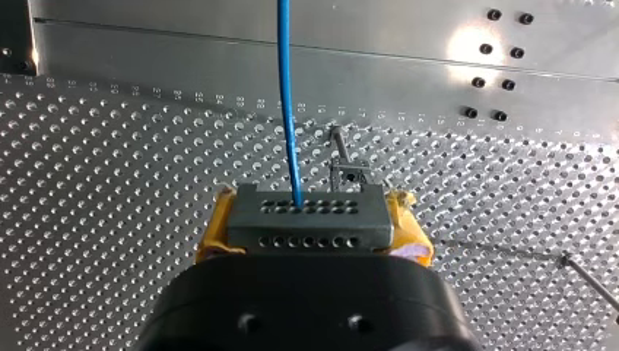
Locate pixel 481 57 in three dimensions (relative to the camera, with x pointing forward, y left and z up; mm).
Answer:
(432, -166, 127)

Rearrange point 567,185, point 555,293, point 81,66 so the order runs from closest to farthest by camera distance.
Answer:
point 81,66
point 567,185
point 555,293

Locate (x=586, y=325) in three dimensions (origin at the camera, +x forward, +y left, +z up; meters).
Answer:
(0.549, -0.342, -0.171)

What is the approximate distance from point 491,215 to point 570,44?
0.621 feet

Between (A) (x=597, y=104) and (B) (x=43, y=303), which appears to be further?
(B) (x=43, y=303)

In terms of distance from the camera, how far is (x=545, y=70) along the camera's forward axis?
0.436 m

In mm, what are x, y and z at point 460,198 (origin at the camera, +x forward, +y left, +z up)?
(488, -165, -12)

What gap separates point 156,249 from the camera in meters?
0.511

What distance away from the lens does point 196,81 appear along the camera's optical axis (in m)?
0.440

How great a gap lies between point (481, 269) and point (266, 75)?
13.11 inches

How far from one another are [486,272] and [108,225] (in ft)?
1.448

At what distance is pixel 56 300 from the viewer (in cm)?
53.8

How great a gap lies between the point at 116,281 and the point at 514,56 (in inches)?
19.77

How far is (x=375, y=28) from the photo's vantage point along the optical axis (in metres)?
0.422

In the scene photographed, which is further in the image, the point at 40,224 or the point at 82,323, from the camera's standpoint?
the point at 82,323

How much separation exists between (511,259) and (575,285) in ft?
0.296

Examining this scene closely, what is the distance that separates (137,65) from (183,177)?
0.122 m

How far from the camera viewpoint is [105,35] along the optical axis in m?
0.425

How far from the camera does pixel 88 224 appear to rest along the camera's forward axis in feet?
1.636

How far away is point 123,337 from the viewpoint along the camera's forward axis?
0.557 metres

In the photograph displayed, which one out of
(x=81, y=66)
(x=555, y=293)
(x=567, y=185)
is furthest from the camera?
(x=555, y=293)

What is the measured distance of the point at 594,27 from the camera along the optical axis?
42.0cm

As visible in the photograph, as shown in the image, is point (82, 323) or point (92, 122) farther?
point (82, 323)
